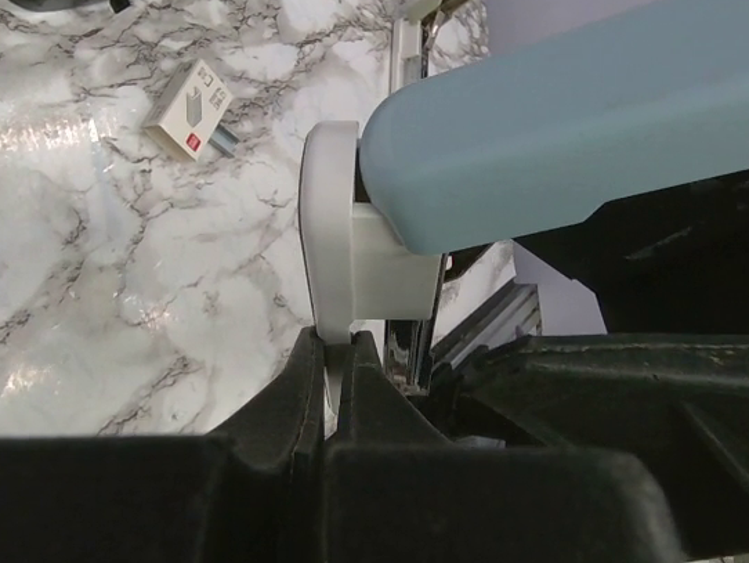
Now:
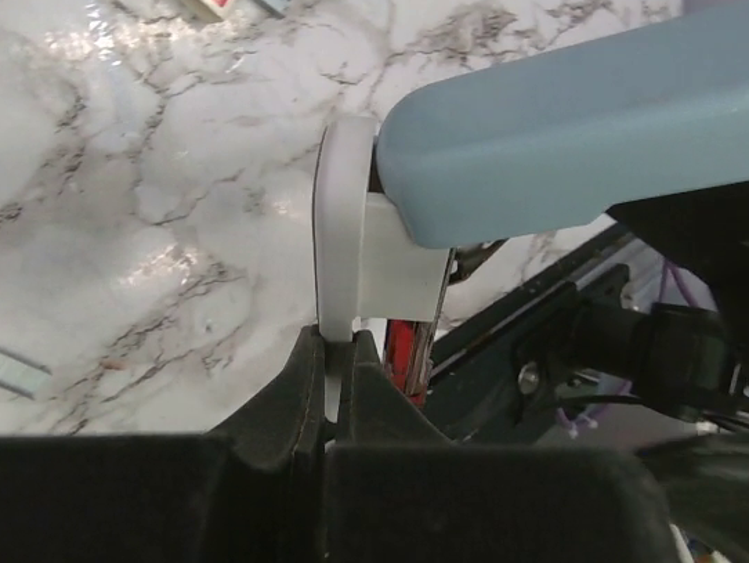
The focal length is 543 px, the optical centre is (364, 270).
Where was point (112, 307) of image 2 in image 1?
[98, 400]
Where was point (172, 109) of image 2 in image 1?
[150, 229]
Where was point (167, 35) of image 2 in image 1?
[149, 171]
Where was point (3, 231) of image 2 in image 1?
[13, 335]
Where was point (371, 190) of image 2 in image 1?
moved
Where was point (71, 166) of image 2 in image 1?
[71, 277]
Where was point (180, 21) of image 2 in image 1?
[158, 160]
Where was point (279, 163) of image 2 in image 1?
[230, 271]
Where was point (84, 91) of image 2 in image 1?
[86, 216]
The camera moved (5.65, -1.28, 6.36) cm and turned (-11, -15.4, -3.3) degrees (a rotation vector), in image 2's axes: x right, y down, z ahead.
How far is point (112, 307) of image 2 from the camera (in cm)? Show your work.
Same point in image 1: (98, 400)
Lens distortion: small
Corrected for the turn = (98, 400) rotated by (11, 15.4, 3.3) degrees = (262, 277)
Parallax in x = 262 - 112 = 150 px
Pixels from centre = 262 - 364 = -102 px
Depth = (focal length · move right - pixels from centre · move ahead) / parallax = (543 · 5.65 - (-102) · 6.36) / 150 = (3067.95 - (-648.72)) / 150 = 3716.67 / 150 = 24.8 cm
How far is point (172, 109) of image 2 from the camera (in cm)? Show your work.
Same point in image 1: (150, 229)
Lens distortion: small
Corrected for the turn = (150, 229) rotated by (11, 15.4, 3.3) degrees = (307, 119)
Parallax in x = 307 - 172 = 135 px
Pixels from centre = 307 - 364 = -57 px
Depth = (focal length · move right - pixels from centre · move ahead) / parallax = (543 · 5.65 - (-57) · 6.36) / 135 = (3067.95 - (-362.52)) / 135 = 3430.47 / 135 = 25.4 cm
